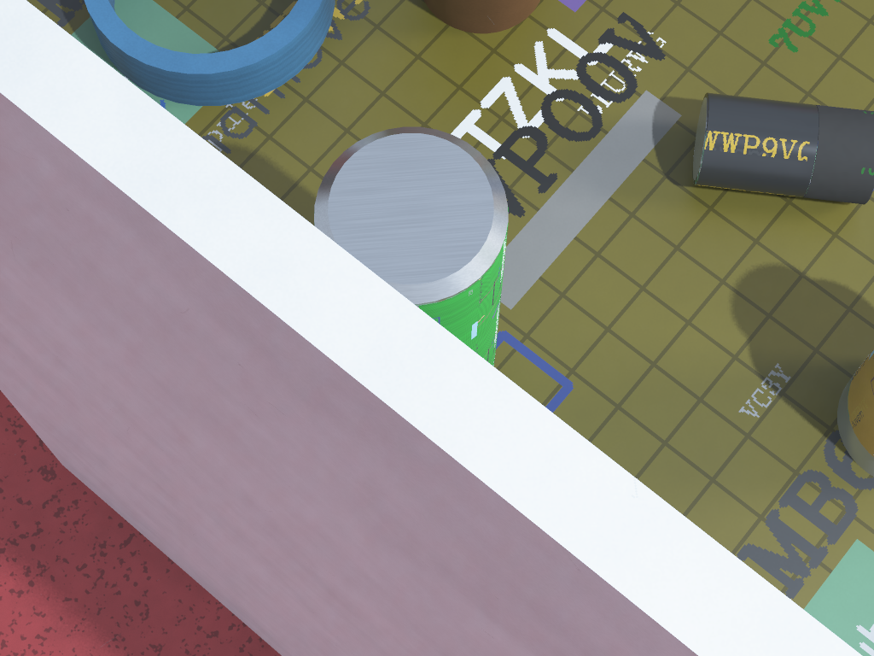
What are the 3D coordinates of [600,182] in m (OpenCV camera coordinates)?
(0.060, -0.053, 0.580)

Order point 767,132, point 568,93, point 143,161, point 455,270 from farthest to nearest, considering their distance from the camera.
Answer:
point 568,93, point 767,132, point 455,270, point 143,161

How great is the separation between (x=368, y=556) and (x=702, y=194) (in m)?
0.186

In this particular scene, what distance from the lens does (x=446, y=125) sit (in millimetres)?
588

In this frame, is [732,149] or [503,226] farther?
[732,149]

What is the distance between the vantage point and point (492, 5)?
577 millimetres

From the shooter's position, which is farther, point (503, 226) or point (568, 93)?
point (568, 93)

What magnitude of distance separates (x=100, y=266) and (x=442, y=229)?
9.3 centimetres

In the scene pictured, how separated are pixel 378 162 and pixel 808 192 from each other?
193mm

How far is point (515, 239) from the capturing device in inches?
22.53

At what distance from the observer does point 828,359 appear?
1.825 ft

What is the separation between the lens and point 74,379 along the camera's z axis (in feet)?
2.299

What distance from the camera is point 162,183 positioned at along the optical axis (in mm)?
337

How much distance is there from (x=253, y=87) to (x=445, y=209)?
180 millimetres

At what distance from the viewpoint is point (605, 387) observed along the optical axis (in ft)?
1.814

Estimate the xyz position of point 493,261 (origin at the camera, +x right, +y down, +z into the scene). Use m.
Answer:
(0.015, -0.018, 0.429)

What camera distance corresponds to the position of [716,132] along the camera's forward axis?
0.551 meters

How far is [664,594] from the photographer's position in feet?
1.006

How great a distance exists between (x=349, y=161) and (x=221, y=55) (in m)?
0.156

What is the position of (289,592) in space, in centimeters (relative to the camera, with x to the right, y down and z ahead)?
(-7.2, 12.9, 77.5)

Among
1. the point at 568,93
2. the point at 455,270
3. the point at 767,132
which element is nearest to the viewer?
the point at 455,270

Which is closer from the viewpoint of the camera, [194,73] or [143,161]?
[143,161]
